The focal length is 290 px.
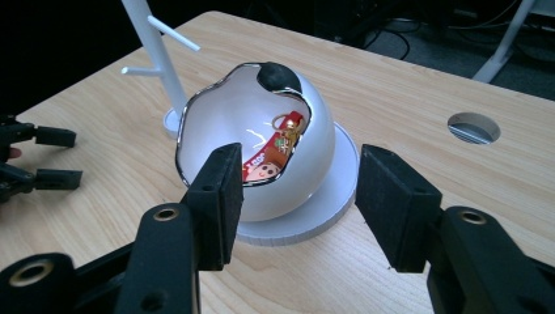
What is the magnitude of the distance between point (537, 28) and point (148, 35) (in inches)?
75.84

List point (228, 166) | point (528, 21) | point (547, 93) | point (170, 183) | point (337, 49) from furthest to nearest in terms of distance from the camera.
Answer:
point (528, 21)
point (547, 93)
point (337, 49)
point (170, 183)
point (228, 166)

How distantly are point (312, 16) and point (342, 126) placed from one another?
4.537 ft

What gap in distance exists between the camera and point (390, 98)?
1.158 feet

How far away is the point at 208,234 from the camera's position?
0.076m

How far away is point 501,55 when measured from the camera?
127.2 cm

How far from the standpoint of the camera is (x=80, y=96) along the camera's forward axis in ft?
1.500

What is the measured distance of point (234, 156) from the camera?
9.6 cm

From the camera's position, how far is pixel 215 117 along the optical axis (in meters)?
0.275

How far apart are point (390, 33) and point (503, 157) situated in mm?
1615

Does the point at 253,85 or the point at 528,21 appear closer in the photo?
the point at 253,85

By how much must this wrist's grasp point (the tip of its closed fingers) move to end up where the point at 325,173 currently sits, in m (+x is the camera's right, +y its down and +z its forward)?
(0.028, 0.006, 0.105)

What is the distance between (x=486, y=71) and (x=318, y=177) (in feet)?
4.779

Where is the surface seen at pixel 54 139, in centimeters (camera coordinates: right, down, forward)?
(-28.2, -2.2, 35.8)

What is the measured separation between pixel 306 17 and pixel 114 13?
0.994m

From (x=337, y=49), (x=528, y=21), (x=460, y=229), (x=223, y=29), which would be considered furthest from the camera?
(x=528, y=21)

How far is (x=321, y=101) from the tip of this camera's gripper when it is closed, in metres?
0.110

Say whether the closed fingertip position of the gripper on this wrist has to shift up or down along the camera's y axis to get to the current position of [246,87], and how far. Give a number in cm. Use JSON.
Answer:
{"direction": "up", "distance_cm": 7.3}

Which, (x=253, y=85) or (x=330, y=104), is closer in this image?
(x=253, y=85)

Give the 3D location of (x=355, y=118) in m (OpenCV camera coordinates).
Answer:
(0.093, -0.046, 0.339)

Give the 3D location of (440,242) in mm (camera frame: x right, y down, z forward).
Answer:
(40, 21, 69)

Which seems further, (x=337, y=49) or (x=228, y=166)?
(x=337, y=49)

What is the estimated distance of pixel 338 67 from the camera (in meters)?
0.411

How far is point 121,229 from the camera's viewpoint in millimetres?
281

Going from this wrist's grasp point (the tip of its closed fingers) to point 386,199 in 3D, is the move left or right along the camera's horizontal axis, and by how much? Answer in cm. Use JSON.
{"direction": "right", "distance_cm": 2.3}

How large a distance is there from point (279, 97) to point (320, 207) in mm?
110

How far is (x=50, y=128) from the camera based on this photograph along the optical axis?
0.353 m
